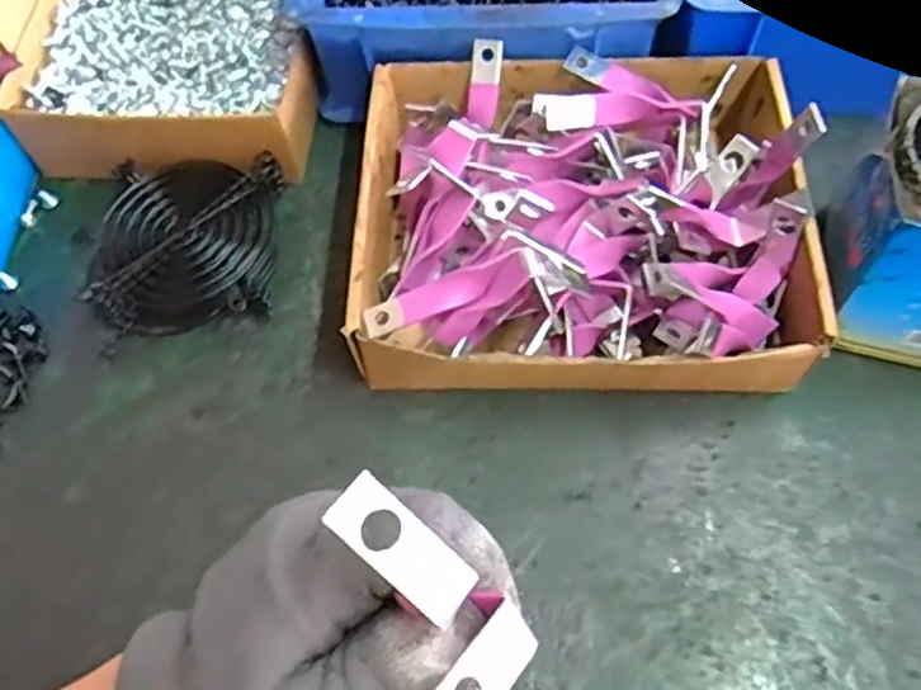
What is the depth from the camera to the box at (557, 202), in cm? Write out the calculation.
Edges: (352, 249), (821, 249)
Real size across the view ≈ 23.5 cm
Apparent size = 821 - 352 = 469 px
Focal length ≈ 790 px
Distance = focal length * real size / apparent size = 790 * 23.5 / 469 = 39.6 cm
